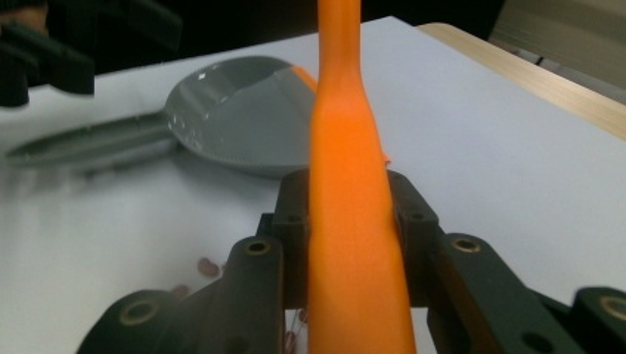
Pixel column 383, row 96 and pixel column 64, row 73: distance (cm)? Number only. 25.9
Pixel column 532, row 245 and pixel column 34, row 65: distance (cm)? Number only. 28.9
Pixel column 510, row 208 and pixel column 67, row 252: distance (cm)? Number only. 29.3
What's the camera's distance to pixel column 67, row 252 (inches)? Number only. 7.9
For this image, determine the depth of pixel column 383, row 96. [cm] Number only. 32.5
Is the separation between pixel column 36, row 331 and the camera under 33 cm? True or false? true
